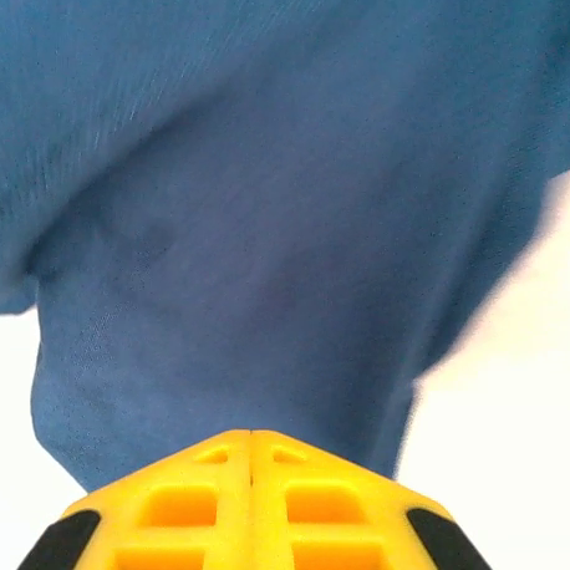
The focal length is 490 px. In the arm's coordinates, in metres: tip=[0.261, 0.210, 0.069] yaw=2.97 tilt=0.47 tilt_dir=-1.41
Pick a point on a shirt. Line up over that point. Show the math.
Shirt: at (224, 222)
Spot straight below the gripper: (279, 387)
Offset right in the picture ≈ -0.016 m
Offset up in the picture ≈ 0.049 m
Picture right, in the arm's axes = (cos(yaw), sin(yaw)) = (cos(2.97), sin(2.97)) = (-0.985, 0.171)
Picture up, in the arm's axes = (-sin(yaw), cos(yaw)) = (-0.171, -0.985)
Move = offset right × picture right + offset up × picture up = -0.016 × (-0.985, 0.171) + 0.049 × (-0.171, -0.985) = (0.007, -0.051) m
Goal = tip + move = (0.261, 0.210) + (0.007, -0.051) = (0.268, 0.159) m
Length of the move = √(0.007² + (-0.051)²) = 0.051 m
Lined up before the move (within 0.02 m)? 0.051 ≥ 0.02, so no
